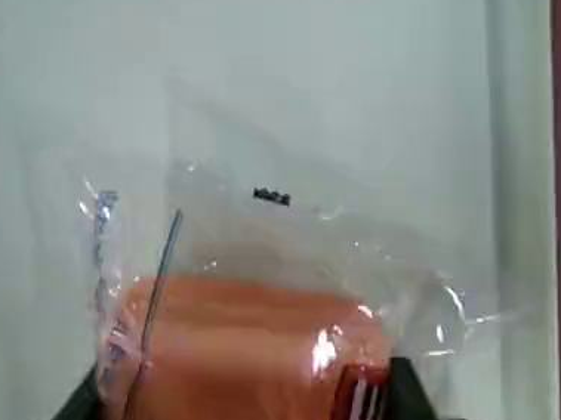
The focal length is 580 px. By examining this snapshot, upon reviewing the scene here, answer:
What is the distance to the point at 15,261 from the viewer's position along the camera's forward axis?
0.603 ft

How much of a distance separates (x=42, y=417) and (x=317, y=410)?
10.7 cm

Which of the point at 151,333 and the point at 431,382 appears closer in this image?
the point at 151,333

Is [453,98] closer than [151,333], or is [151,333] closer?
[151,333]

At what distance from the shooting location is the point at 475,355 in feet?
0.58

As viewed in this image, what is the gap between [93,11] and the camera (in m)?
0.17

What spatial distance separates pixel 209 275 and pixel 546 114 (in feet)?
0.36

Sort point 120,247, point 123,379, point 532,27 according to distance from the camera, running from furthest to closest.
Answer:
point 120,247
point 532,27
point 123,379

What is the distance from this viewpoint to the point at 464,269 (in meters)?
0.17

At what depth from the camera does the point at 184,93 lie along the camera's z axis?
0.554ft

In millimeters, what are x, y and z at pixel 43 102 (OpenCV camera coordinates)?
(-72, -33, 173)

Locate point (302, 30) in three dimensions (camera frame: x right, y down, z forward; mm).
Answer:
(6, -52, 163)

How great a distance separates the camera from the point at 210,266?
17.9 centimetres

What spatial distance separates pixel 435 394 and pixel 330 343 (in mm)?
64

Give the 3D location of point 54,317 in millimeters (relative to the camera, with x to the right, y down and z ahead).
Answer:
(-72, 34, 186)

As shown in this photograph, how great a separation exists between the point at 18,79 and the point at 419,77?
12.0 cm

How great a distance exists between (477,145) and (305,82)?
5.3 cm

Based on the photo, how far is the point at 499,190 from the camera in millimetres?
166

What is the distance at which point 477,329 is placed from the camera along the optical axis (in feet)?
0.57

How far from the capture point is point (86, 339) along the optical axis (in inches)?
7.35

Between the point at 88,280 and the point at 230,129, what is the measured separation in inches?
2.61

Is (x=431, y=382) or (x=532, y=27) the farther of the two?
(x=431, y=382)

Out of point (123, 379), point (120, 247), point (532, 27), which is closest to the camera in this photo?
point (123, 379)
